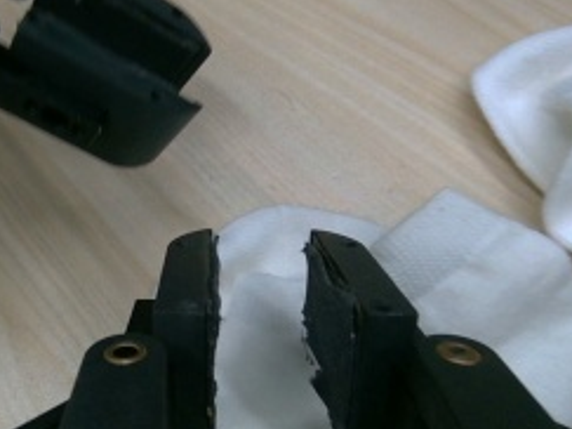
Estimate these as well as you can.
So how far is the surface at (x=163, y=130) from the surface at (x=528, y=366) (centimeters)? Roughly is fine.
Looks like 10 centimeters.
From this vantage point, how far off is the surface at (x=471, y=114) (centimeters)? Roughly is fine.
Somewhere near 17 centimeters.
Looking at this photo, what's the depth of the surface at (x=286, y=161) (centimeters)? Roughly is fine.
About 16 centimeters.
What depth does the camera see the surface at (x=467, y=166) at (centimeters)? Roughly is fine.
Looks like 16 centimeters.
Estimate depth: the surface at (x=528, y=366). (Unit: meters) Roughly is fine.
Maybe 0.12 meters.
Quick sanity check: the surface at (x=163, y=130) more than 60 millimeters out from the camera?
Yep
